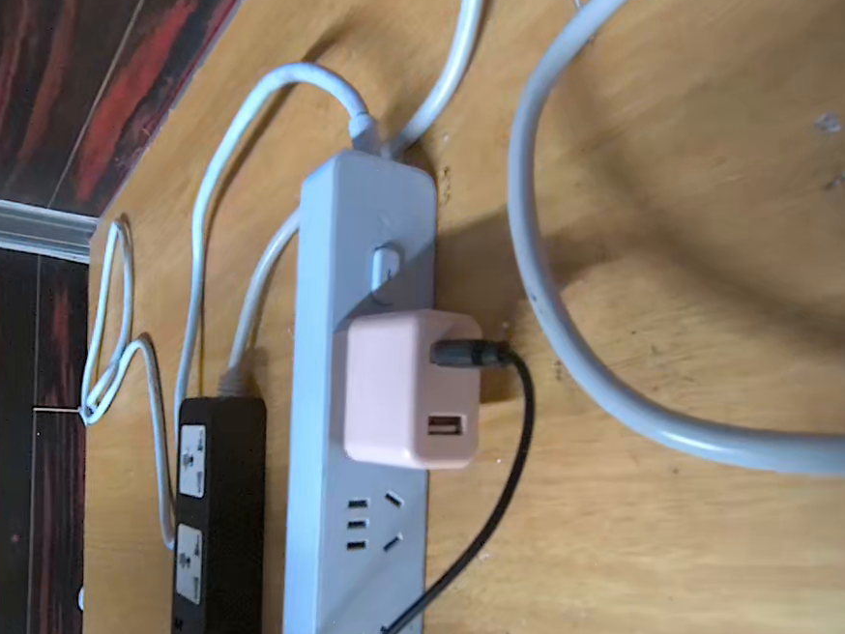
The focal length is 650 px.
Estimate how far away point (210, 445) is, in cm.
32.1
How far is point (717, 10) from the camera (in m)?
0.151
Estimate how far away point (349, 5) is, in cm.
28.8
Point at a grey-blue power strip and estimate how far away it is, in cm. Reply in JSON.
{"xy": [353, 537], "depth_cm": 20.5}
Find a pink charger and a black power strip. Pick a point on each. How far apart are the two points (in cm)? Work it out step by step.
Pink charger: pixel (409, 395), depth: about 17.3 cm
Black power strip: pixel (215, 559), depth: about 31.8 cm
Difference in the image plane: about 11.3 cm
Depth difference = 31.8 - 17.3 = 14.5 cm
Straight-line distance = sqrt(difference in the image plane^2 + depth difference^2) = sqrt(11.3^2 + 14.5^2) = 18.4 cm
